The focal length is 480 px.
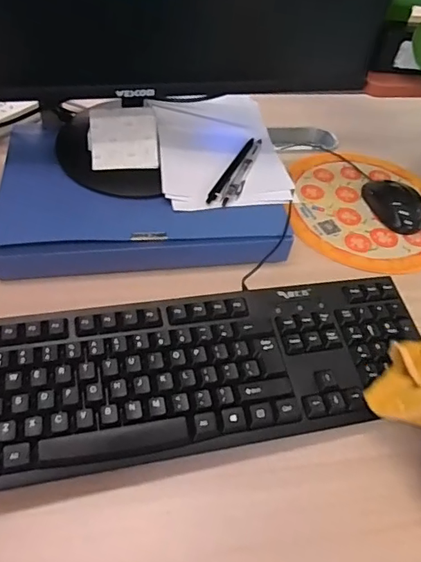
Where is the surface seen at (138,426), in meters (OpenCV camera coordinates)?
(-0.057, 0.114, 0.383)

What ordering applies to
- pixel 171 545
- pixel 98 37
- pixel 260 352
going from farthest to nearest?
pixel 98 37
pixel 260 352
pixel 171 545

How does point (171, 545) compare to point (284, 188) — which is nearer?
point (171, 545)

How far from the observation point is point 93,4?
783 mm

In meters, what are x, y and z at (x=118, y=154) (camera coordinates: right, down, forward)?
(-0.108, -0.149, 0.547)

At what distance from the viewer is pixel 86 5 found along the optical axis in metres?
0.777

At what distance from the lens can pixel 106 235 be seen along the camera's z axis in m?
0.494

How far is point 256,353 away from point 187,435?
0.311ft

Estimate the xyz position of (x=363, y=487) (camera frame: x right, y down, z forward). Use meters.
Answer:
(0.123, 0.166, 0.404)

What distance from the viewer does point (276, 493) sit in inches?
15.31

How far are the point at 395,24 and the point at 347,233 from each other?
24.8cm

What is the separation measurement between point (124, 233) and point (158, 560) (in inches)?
11.49

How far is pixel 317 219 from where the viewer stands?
599 mm

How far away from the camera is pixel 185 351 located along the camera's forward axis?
1.378ft

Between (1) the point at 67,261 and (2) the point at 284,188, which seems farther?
(2) the point at 284,188

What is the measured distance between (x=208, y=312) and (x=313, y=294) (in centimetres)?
11.2

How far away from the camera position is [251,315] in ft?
1.482

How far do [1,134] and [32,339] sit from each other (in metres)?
0.347

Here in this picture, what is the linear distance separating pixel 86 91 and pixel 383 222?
0.430m

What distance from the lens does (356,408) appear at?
0.423 m

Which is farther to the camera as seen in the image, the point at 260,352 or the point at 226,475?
the point at 260,352

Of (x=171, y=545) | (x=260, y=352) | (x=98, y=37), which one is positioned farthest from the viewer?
(x=98, y=37)

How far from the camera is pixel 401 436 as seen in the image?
1.436 feet
